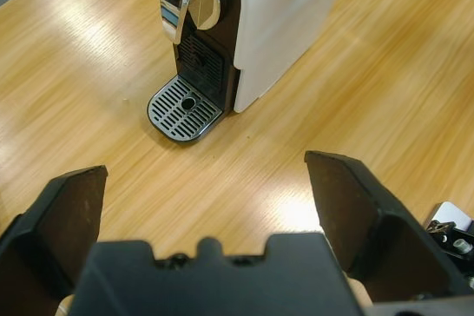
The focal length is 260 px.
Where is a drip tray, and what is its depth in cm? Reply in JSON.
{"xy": [181, 112], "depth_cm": 33.6}
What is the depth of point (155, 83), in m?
0.38
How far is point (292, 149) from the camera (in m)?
0.35
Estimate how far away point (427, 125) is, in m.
0.36
